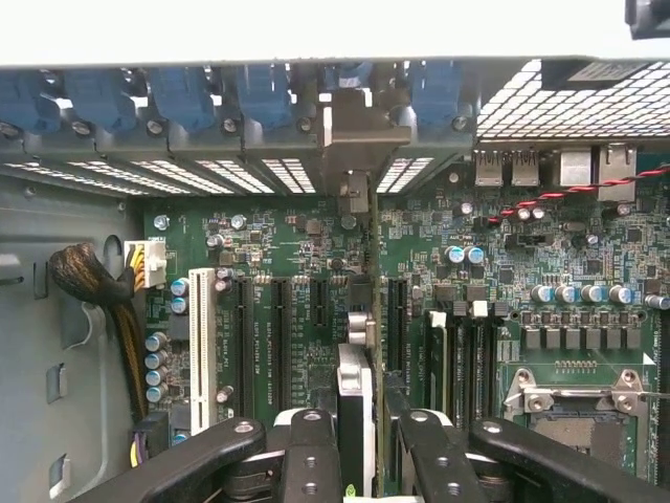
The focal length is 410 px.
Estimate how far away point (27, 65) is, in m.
0.070
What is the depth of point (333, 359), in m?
0.221
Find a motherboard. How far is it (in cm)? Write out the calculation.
Location: (542, 288)
Opposite edges: (158, 289), (659, 330)
Apparent size = sqrt((659 - 158)^2 + (330 - 289)^2) = 503 px
Real size: about 26.9 cm
Depth = focal length * real size / apparent size = 410 * 26.9 / 503 = 21.9 cm
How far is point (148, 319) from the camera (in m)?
0.223
